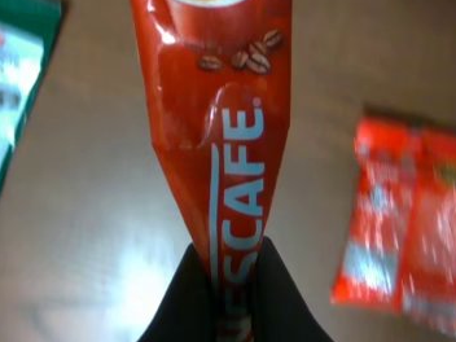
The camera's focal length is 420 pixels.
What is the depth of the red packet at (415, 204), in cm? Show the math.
True size ≈ 15.6 cm
Edge pixels: (397, 313), (429, 130)
Size in pixels = √((429 - 397)² + (313 - 130)²) = 186 px
Depth = focal length · true size / size in pixels = 420 · 15.6 / 186 = 35.2 cm
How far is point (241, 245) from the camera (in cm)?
7.4
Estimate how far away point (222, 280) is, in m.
0.075
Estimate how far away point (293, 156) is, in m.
0.382
